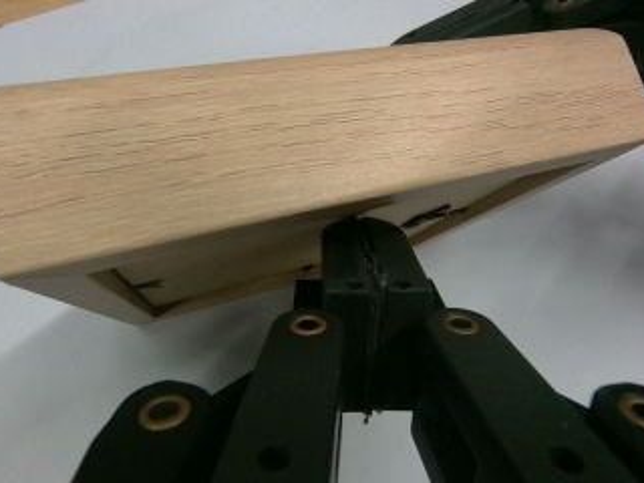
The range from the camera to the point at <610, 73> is 110 millimetres.
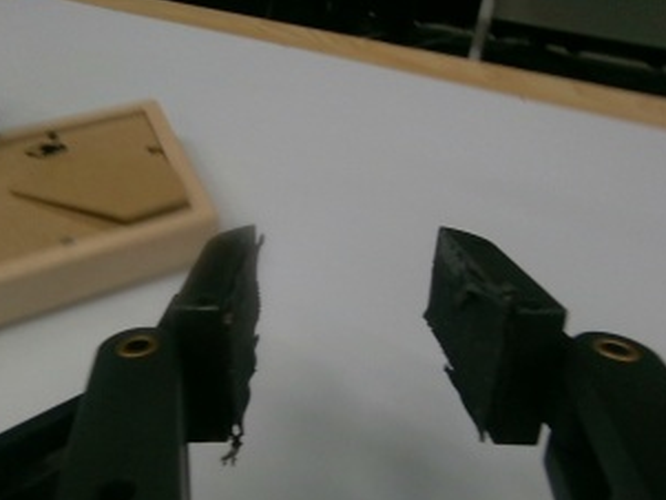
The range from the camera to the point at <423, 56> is 459 millimetres.
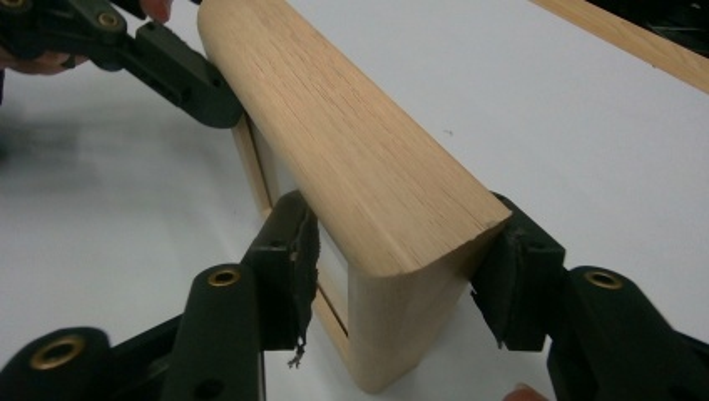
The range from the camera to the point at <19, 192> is 224 millimetres.
